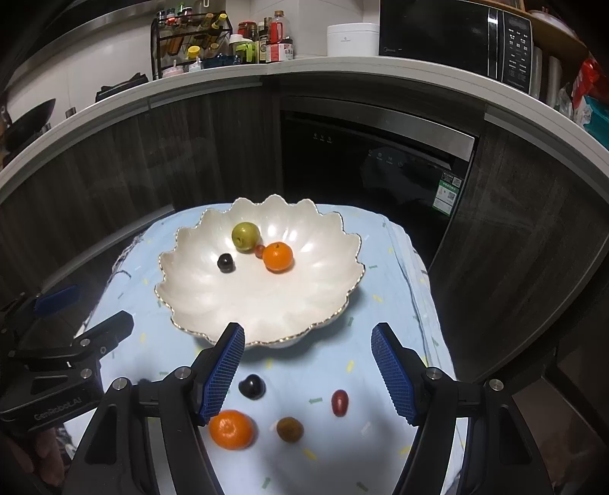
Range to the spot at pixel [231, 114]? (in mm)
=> ~586 mm
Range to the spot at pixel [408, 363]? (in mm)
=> ~80 mm
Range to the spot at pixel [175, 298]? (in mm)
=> ~268 mm
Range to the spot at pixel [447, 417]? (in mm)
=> ~50 mm
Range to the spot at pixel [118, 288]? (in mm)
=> ~320 mm
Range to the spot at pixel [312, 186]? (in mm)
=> ~716 mm
